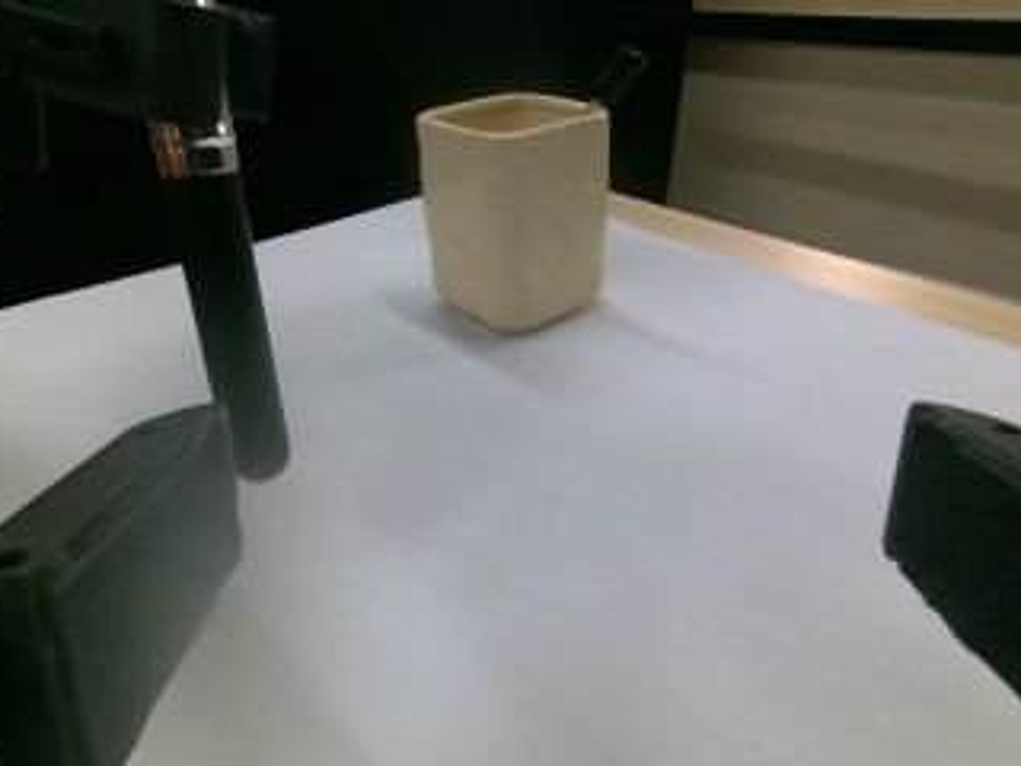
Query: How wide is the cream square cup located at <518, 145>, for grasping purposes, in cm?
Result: ~9.5 cm.
